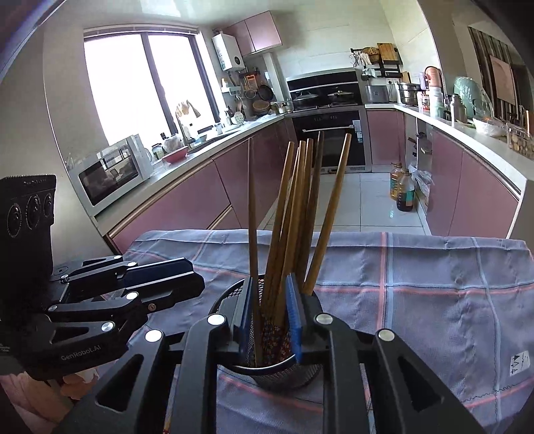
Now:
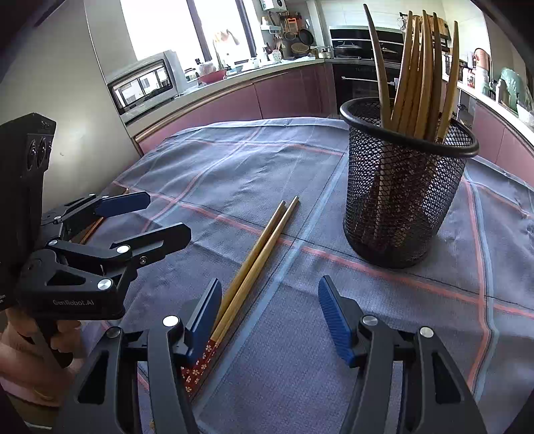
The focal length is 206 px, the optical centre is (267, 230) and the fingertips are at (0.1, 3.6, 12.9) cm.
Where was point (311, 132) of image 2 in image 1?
[242, 252]
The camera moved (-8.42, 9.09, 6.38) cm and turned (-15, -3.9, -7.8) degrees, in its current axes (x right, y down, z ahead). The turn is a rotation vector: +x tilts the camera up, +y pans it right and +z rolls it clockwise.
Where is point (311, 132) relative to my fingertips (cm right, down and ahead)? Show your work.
Same point in image 1: (242, 252)
Lens distortion: too large to triangulate
Depth by eye ≈ 27.9 cm
Right of the camera ≈ 6.7 cm
Down from the camera ≈ -14.9 cm
Offset = (right, down, depth) - fingertips = (6.7, -14.9, 27.9) - (0.1, 3.6, 12.9) = (6.6, -18.5, 15.0) cm
Would the fingertips close on that exact spot? no
